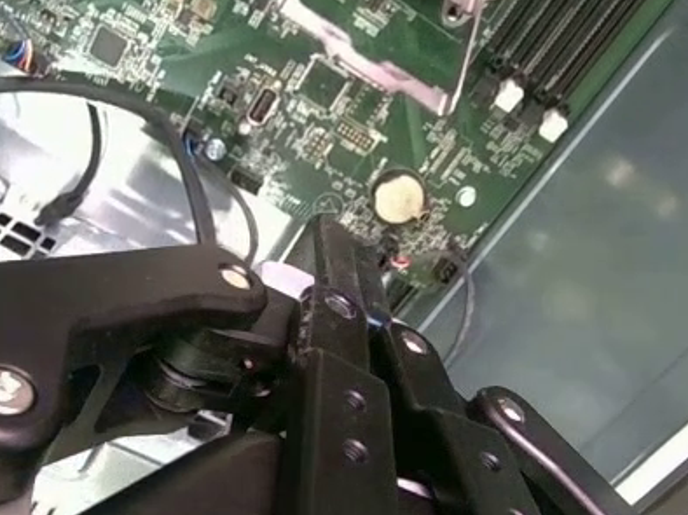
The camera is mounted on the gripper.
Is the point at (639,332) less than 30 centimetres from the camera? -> Yes.
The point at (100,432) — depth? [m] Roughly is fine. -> 0.10
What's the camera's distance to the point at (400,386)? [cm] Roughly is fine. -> 11
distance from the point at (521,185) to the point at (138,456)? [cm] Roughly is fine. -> 18
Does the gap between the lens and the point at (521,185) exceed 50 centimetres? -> No.
